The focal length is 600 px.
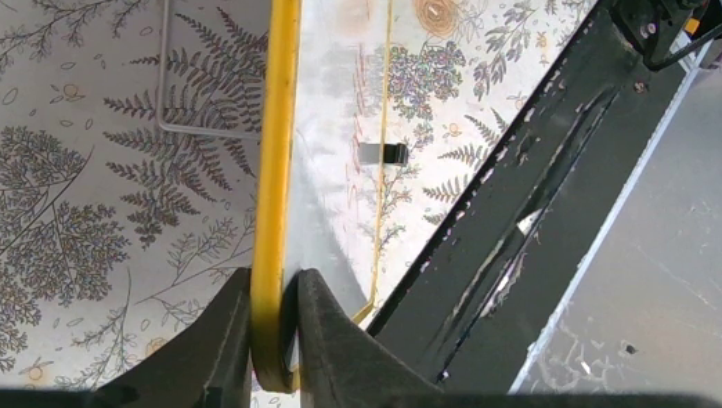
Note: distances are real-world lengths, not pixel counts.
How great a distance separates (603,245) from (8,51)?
0.48 m

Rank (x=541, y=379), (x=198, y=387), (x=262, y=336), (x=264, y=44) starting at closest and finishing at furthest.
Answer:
(x=198, y=387) → (x=262, y=336) → (x=264, y=44) → (x=541, y=379)

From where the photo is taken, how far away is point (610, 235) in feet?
1.78

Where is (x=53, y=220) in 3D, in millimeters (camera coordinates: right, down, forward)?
(-169, 9, 308)

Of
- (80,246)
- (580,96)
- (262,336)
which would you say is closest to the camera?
(262,336)

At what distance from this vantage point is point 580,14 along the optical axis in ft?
1.81

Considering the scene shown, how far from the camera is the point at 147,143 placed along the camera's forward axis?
13.34 inches

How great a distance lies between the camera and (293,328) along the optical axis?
129 millimetres

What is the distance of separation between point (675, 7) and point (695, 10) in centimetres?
2.8

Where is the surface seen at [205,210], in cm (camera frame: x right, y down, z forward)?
(-9.5, 0.4, 35.4)

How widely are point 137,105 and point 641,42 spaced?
0.46m

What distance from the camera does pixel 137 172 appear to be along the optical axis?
0.33 m

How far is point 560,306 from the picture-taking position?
50.4 centimetres

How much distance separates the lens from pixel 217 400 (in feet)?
0.23

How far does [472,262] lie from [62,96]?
30.7cm

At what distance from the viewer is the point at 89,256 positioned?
1.039 feet

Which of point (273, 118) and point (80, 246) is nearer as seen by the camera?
point (273, 118)

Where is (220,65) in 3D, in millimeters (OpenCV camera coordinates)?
(-89, -87, 367)

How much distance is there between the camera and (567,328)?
19.95 inches

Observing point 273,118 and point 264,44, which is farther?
point 264,44

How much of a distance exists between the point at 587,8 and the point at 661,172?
16.6 centimetres

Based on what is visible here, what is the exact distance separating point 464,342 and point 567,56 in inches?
10.42
